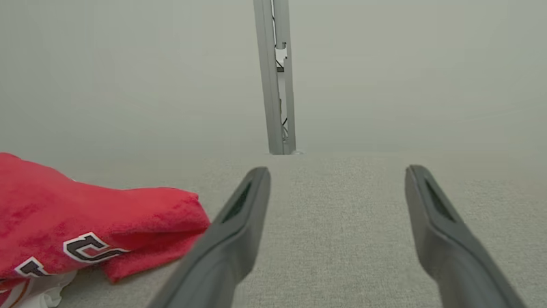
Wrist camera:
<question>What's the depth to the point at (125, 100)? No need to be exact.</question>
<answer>80 centimeters.</answer>
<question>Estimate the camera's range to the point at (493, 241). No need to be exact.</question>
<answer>31 centimeters.</answer>
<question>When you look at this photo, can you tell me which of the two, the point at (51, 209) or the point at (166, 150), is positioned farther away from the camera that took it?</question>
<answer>The point at (166, 150).</answer>
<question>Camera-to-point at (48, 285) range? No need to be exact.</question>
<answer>29 centimeters.</answer>
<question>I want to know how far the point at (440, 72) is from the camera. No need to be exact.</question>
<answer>69 centimeters.</answer>
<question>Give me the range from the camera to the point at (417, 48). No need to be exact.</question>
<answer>68 centimeters.</answer>
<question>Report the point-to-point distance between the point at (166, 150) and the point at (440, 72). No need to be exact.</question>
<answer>67 centimeters.</answer>
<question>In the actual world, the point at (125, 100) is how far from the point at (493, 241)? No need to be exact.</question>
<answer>76 centimeters.</answer>
